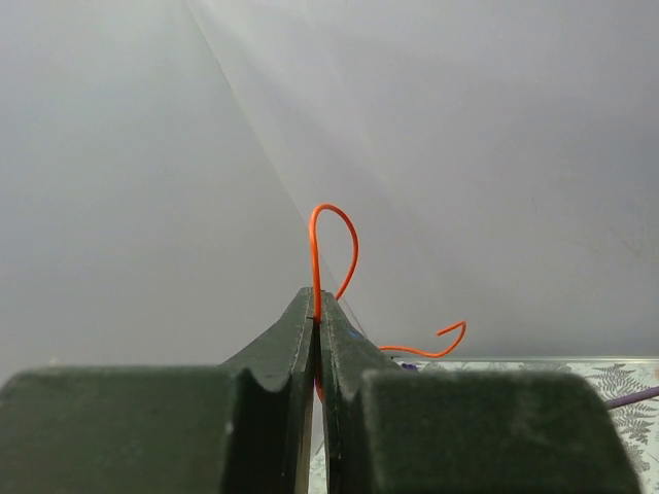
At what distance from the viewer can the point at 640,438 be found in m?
0.560

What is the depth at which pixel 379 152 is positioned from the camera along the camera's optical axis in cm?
75.6

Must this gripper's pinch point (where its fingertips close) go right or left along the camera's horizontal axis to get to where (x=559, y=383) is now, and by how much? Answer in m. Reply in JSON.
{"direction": "right", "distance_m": 0.021}

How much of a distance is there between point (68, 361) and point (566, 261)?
0.800 metres

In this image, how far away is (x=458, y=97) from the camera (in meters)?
0.634

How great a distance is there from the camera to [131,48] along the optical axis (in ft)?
2.296

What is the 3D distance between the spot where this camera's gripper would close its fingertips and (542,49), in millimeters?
583

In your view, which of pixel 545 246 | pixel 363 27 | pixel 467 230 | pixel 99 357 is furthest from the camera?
pixel 467 230

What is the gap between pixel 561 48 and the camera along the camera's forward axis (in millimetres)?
538

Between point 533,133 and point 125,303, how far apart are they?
0.685 metres

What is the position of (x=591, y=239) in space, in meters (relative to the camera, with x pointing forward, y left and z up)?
(0.647, -0.438, 0.019)

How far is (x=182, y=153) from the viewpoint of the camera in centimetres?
74.4

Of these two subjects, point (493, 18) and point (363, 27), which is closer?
point (493, 18)

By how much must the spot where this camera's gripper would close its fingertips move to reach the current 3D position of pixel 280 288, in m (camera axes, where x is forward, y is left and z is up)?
(0.721, 0.086, -0.063)

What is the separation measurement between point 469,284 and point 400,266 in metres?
0.147

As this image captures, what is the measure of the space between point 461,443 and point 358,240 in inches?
34.27

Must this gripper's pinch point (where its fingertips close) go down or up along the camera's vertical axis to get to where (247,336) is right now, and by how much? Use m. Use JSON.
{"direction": "down", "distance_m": 0.149}

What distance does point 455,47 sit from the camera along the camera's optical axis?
0.599 meters

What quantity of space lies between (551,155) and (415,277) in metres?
0.360

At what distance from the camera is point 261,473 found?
0.138 feet

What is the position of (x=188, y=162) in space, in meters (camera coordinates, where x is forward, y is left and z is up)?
(0.753, 0.247, 0.166)

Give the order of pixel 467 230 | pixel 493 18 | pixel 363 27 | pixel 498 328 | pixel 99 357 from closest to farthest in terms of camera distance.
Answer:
pixel 493 18
pixel 99 357
pixel 363 27
pixel 467 230
pixel 498 328

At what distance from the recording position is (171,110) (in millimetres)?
741

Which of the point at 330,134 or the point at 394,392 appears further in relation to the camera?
the point at 330,134

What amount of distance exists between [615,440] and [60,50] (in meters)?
0.797

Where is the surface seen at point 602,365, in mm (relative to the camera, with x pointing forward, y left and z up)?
(688, -486, -198)

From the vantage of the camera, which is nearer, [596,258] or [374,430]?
[374,430]
